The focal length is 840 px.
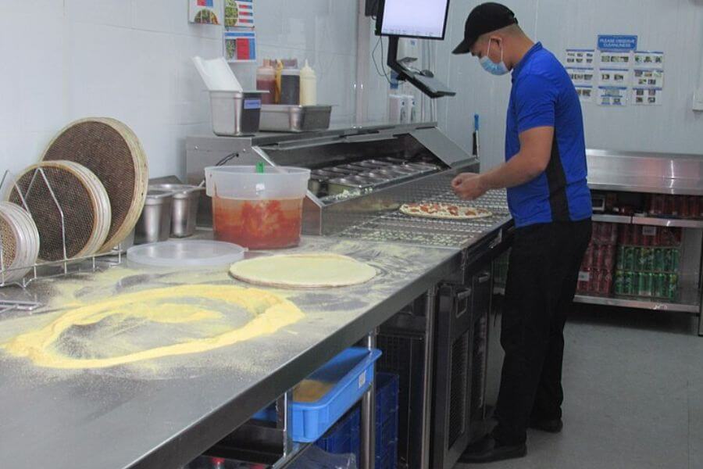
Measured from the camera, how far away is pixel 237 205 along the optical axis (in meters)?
2.55

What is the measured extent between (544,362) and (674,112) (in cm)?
283

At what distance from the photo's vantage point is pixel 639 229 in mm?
5121

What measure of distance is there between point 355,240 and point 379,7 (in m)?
1.90

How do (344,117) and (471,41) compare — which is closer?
(471,41)

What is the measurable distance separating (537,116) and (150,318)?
161cm

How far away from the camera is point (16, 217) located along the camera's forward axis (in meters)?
2.02

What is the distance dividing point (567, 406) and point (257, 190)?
202cm

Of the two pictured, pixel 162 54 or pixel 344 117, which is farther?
pixel 344 117

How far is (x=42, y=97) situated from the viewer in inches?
94.7

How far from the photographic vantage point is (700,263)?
5391mm

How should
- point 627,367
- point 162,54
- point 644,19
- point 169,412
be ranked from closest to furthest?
point 169,412, point 162,54, point 627,367, point 644,19

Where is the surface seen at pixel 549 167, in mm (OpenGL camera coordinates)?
(698, 235, -2967)

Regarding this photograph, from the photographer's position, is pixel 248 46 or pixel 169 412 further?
pixel 248 46

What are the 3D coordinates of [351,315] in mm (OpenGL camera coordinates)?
(-1, -176, -1830)

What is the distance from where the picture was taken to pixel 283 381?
1480 millimetres

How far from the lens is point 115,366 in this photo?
144 cm

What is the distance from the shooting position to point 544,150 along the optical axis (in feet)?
9.30

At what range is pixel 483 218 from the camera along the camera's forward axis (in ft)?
11.0

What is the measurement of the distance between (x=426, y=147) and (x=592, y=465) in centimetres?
176

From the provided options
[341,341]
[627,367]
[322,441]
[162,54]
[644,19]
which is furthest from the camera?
[644,19]

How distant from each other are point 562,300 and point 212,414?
2.24 metres

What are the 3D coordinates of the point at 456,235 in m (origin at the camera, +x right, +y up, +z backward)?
(0.37, 0.00, -2.93)
